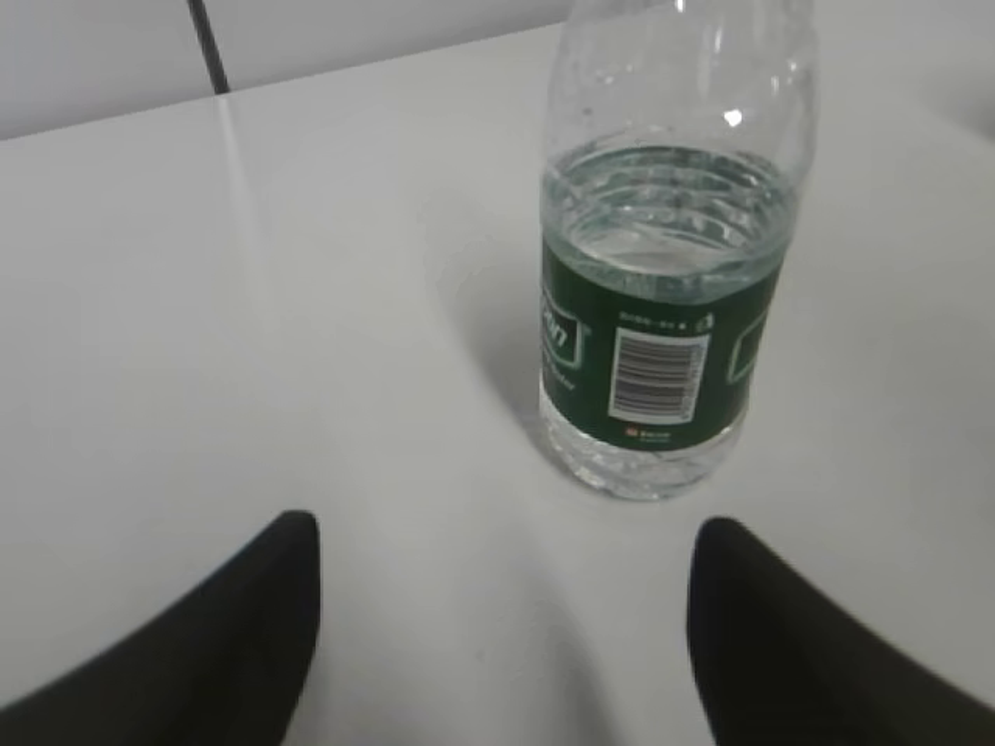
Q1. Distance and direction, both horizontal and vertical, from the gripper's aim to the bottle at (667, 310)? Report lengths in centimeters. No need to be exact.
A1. 3 centimeters right, 2 centimeters up

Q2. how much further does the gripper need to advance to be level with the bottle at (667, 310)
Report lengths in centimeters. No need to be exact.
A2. ~6 centimeters

